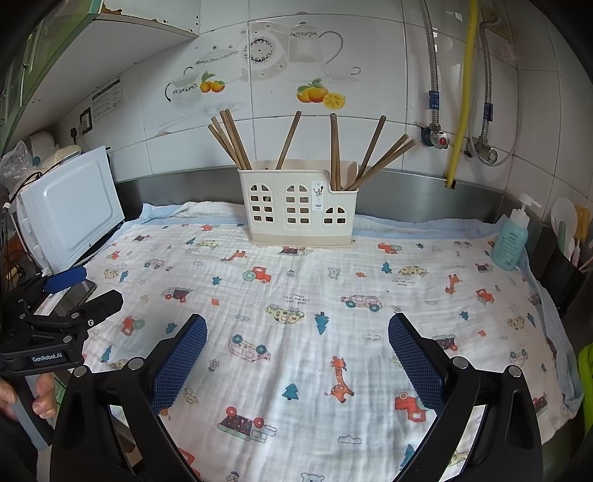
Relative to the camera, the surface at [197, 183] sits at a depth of 0.514 m.
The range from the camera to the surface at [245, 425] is 0.169 m.
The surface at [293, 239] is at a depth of 0.405 m.
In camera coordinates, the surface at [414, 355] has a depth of 0.072 m.
